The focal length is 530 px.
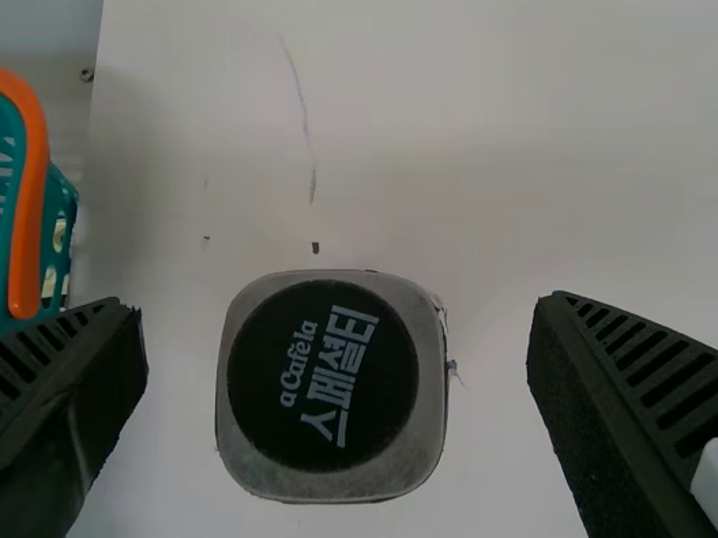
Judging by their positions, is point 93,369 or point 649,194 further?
point 649,194

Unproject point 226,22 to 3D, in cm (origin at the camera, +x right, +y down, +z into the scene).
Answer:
(-7.8, -14.6, 31.3)

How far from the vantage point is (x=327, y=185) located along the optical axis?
29.2 centimetres

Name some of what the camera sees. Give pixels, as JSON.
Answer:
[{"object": "bottle", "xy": [320, 384]}]

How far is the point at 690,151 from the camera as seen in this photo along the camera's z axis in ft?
0.990

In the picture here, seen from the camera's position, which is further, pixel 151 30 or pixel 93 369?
pixel 151 30

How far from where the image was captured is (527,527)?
25.4cm

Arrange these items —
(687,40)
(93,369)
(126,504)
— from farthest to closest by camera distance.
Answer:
1. (687,40)
2. (126,504)
3. (93,369)

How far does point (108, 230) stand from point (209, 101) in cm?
9.1

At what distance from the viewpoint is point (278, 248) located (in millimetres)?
283

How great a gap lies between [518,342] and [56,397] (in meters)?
0.232

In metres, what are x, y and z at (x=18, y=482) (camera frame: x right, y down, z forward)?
(-0.046, 0.029, 0.072)

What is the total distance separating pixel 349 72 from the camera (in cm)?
30.8

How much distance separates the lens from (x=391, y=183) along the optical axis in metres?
0.293

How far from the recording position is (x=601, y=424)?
7.9 centimetres

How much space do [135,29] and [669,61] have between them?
321 mm

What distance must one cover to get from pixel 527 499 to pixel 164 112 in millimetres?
281

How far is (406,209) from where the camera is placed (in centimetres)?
29.0
